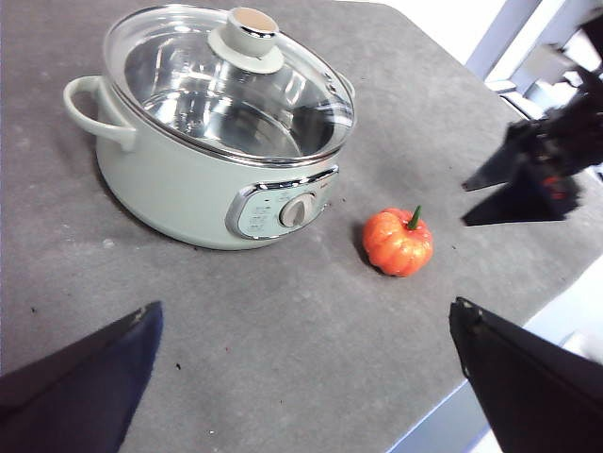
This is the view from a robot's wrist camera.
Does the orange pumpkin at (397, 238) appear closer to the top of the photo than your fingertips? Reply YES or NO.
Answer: YES
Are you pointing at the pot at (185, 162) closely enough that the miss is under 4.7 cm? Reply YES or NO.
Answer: NO
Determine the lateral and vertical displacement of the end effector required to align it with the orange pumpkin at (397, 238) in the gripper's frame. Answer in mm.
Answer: 100 right; 109 down
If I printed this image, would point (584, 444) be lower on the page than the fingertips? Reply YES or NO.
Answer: YES
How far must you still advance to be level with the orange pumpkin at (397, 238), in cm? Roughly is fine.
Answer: 33
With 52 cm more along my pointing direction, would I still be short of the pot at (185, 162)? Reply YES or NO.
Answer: NO
